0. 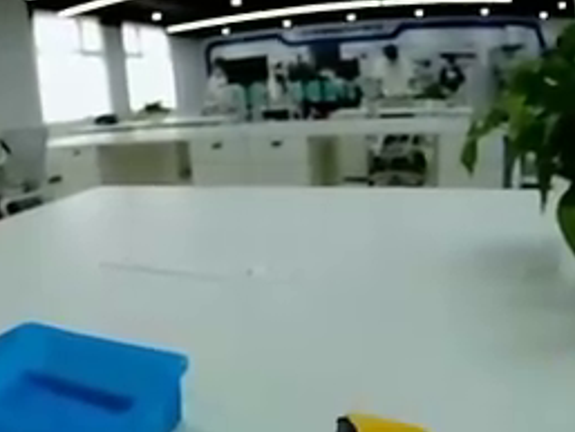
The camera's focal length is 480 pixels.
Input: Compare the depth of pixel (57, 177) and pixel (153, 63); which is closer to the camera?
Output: Pixel (57, 177) is nearer.
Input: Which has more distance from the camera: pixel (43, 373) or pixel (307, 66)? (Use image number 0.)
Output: Pixel (307, 66) lies farther out.
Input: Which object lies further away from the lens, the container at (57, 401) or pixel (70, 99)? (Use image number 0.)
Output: Pixel (70, 99) is further away.
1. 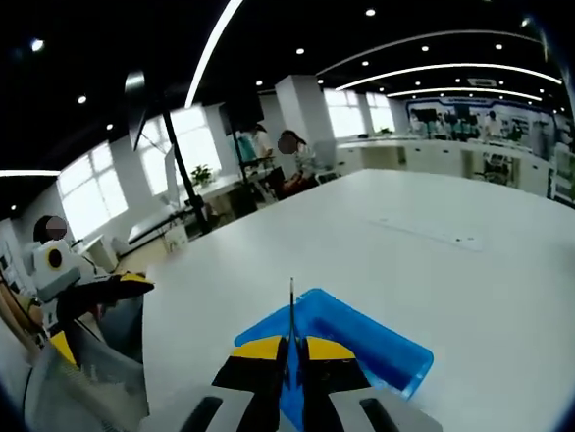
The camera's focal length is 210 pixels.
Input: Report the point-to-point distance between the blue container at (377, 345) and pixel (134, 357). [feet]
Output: Roughly 2.8 feet in a straight line.
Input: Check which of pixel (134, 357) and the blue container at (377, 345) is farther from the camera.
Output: I think pixel (134, 357).
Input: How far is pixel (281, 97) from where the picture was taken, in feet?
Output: About 12.5 feet.
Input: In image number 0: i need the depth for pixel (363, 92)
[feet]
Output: 17.0 feet from the camera.
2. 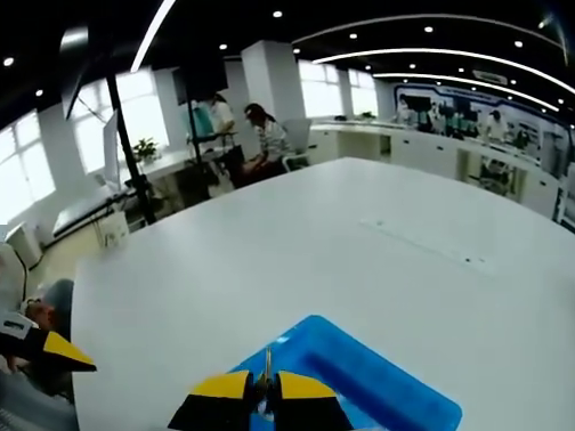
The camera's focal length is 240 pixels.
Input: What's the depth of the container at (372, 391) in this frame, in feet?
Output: I'd say 0.5 feet.
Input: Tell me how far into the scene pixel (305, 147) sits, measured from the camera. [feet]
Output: Close to 7.0 feet.
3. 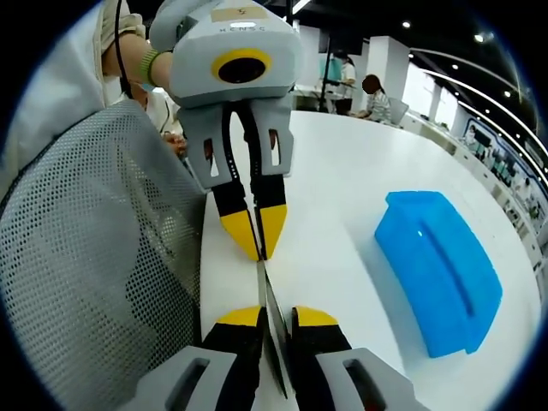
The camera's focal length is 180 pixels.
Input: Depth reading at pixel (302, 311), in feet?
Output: About 0.3 feet.
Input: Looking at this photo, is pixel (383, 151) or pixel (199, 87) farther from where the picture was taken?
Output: Pixel (383, 151) sits farther back.
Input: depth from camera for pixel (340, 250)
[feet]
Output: Looks like 0.5 feet.
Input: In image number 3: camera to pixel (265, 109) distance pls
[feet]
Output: The camera is 0.4 feet from pixel (265, 109).
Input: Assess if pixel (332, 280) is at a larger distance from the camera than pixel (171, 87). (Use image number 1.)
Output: no
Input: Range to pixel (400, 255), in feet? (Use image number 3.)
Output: 0.4 feet from the camera.
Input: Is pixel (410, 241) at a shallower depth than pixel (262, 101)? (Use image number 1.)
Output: yes
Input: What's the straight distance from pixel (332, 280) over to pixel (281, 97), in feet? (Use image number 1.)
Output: They're about 14.3 feet apart.
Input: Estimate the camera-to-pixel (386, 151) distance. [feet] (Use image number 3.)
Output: About 1.2 feet from the camera.
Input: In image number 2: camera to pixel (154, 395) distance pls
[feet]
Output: 0.6 feet.
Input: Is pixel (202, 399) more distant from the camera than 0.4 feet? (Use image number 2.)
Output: no
